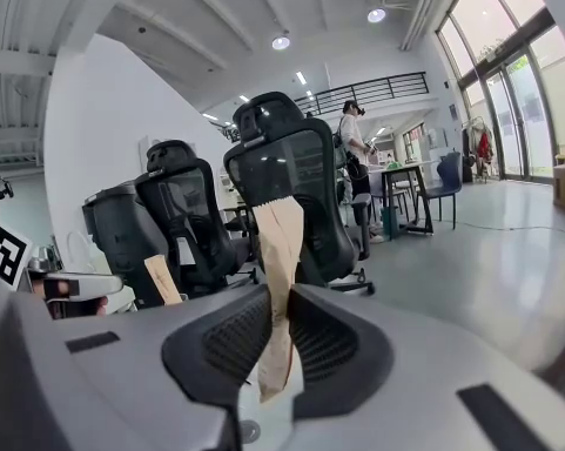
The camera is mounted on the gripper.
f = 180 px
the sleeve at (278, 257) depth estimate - 0.10 m
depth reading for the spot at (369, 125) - 5.15 m
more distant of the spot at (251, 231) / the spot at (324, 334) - The spot at (251, 231)
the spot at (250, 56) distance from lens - 4.20 m
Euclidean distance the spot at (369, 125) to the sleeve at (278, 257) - 6.80 m
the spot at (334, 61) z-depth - 4.19 m
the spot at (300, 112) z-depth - 0.58 m
